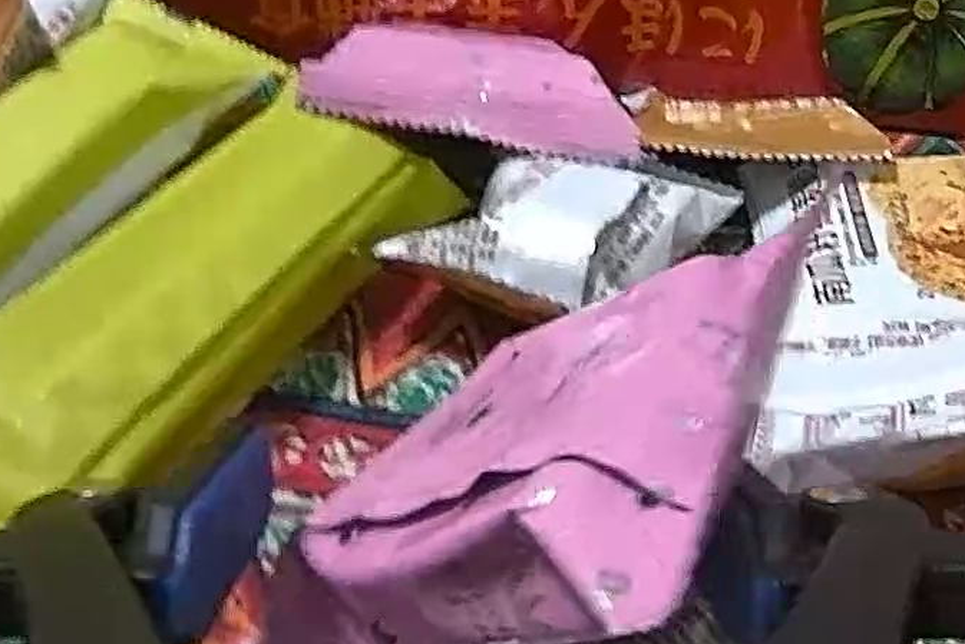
Suppose I mirror this picture across its horizontal axis. Would the lime-green snack packet at (95, 129) then appear on the left or right?
A. right
B. left
Answer: B
Would nudging the lime-green snack packet at (95, 129) rightward in the camera's view give it more room from the pink packet at (509, 91)?
A. yes
B. no
Answer: B
